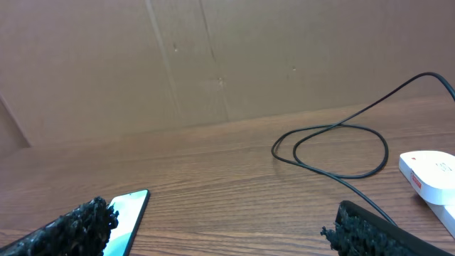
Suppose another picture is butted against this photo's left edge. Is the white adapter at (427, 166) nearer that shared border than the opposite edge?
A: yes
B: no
B: no
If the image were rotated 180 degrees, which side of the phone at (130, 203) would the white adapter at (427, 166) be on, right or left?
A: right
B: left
B: left
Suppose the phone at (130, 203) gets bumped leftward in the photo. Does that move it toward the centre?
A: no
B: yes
A: no
